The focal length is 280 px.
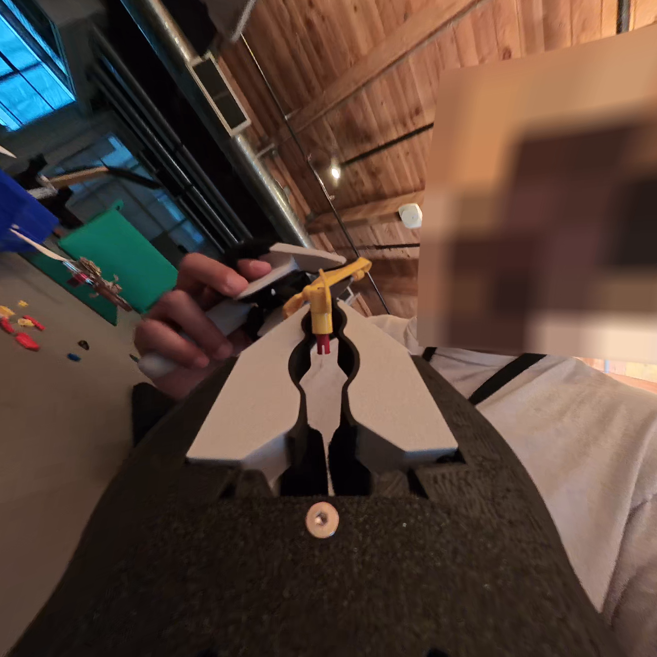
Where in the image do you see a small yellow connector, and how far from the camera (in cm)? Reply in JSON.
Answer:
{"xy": [321, 314], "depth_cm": 11.0}

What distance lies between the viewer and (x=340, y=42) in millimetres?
2481

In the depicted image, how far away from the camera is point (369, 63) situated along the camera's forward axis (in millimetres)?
2128

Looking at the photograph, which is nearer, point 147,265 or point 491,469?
point 491,469

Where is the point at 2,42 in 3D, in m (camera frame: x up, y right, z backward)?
(4.352, -4.962, -4.201)

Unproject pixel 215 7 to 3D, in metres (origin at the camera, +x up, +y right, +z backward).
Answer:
(0.721, -0.253, -0.619)

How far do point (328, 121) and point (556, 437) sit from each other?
3788mm

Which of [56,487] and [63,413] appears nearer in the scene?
[56,487]

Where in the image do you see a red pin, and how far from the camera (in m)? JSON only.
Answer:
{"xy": [322, 344], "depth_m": 0.117}

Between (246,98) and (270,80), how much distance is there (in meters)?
0.656

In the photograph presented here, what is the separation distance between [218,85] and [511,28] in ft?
8.850

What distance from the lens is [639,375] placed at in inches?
91.18

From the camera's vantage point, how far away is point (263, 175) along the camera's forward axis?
11.506 feet

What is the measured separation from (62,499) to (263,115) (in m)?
4.715

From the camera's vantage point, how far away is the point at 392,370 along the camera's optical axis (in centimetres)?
8.9

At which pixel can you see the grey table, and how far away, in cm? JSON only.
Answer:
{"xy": [53, 409], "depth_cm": 23.1}

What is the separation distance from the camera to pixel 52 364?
0.953ft

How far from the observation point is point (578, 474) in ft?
0.791

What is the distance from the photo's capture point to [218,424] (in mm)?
71

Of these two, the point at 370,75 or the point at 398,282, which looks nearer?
the point at 370,75
